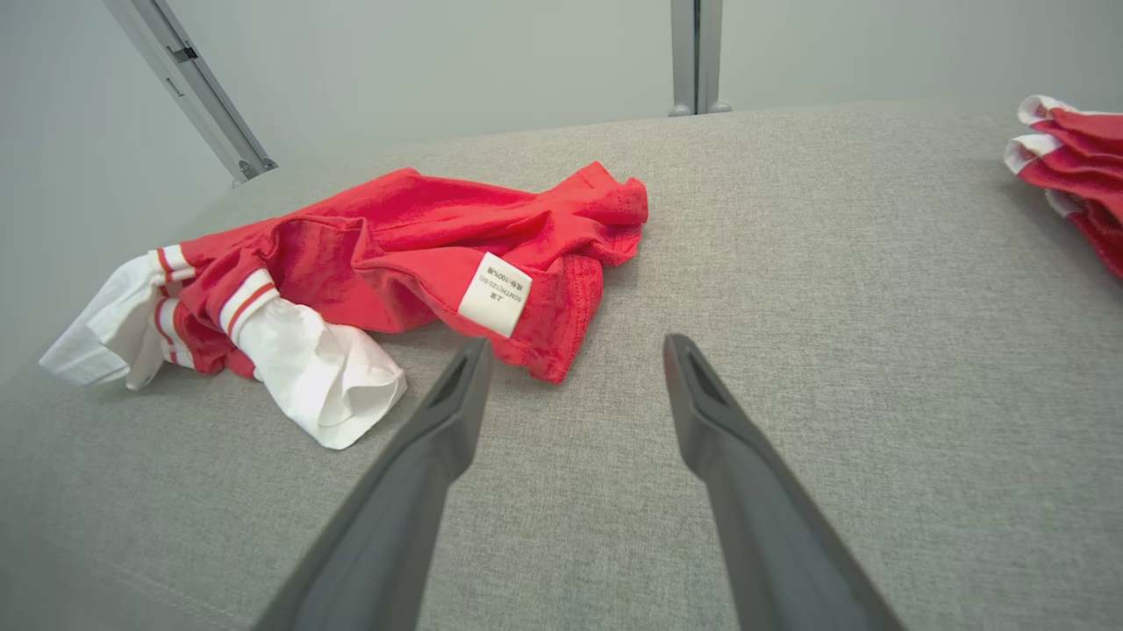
Query: Range to the white sleeve seen at x=329, y=373 in millimetres?
Result: About 237 millimeters.
Query: Teleop here, how wide is the white sleeve seen at x=329, y=373 so I can set the jaws in millimetres?
Result: About 58 millimeters.
Query: What is the longest dimension of the white sleeve seen at x=329, y=373 in millimetres?
Result: About 90 millimeters.
